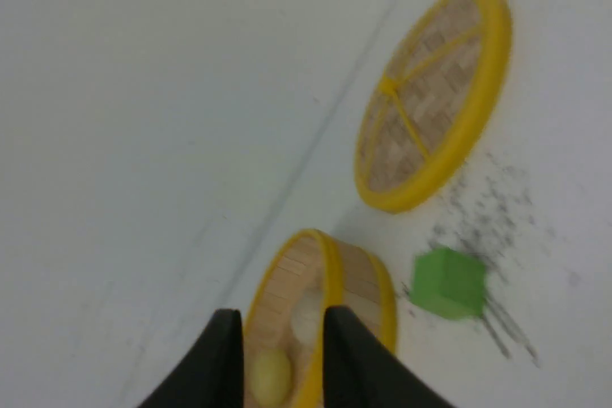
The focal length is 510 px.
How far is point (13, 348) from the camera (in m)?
1.097
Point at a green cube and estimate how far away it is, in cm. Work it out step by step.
Pixel: (446, 288)
Endpoints: (444, 317), (455, 250)
Apparent size = √((455 − 444)² + (317 − 250)²) = 68 px
Real size ≈ 4.8 cm
Depth = focal length × real size / apparent size = 510 × 4.8 / 68 = 36.0 cm
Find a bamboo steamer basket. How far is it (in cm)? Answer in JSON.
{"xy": [336, 264], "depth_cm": 44.3}
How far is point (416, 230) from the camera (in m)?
0.452
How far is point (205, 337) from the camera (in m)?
0.101
